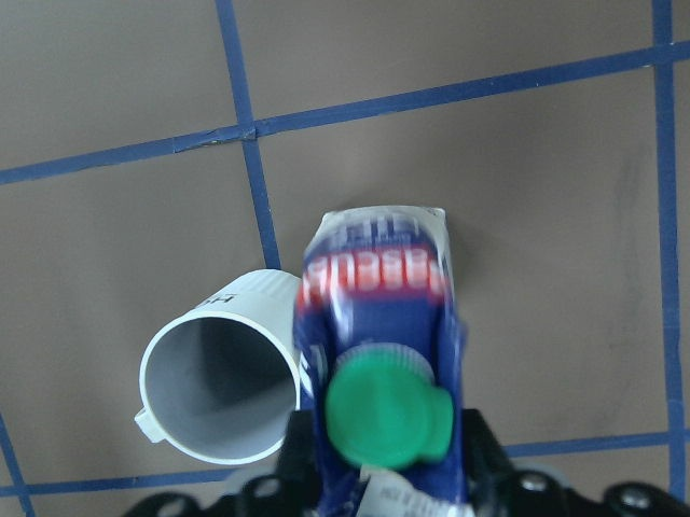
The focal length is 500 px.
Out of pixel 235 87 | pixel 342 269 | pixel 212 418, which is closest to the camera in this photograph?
pixel 342 269

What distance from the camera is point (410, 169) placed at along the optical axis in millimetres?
302

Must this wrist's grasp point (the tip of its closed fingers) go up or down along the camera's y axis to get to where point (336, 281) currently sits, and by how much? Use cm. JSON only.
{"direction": "up", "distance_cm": 5.2}

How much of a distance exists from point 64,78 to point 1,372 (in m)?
0.221

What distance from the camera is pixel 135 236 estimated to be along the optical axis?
0.331 meters

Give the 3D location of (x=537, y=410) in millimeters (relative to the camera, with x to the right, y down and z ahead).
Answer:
(123, 103, 329)

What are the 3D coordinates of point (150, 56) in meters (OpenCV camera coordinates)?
(-0.122, -0.121, 0.303)

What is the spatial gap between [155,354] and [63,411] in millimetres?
179

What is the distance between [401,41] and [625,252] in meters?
0.183

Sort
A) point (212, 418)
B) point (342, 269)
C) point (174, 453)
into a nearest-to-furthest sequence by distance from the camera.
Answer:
1. point (342, 269)
2. point (212, 418)
3. point (174, 453)

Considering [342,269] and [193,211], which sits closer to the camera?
[342,269]

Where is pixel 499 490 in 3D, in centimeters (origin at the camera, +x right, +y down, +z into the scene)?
(3.4, 5.4, 11.5)

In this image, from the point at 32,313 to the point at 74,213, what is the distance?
84mm

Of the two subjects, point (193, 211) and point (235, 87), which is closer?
point (235, 87)

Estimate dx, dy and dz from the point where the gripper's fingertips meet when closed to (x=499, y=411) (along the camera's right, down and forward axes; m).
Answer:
(0.088, 0.045, 0.172)

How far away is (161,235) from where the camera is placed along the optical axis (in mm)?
329

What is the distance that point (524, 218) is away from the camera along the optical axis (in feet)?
0.988

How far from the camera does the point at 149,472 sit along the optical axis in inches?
14.71

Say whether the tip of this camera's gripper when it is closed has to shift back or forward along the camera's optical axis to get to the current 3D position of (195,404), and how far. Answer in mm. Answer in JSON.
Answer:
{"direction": "forward", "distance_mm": 118}

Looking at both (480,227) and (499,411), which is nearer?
(480,227)

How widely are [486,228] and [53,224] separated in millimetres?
286

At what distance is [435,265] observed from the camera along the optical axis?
0.491 feet

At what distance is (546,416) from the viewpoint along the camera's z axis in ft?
1.079

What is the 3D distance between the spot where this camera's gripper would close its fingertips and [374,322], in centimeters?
4.5

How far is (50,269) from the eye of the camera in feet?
1.129

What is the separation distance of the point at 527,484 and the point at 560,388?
236 mm

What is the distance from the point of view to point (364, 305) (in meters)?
0.142
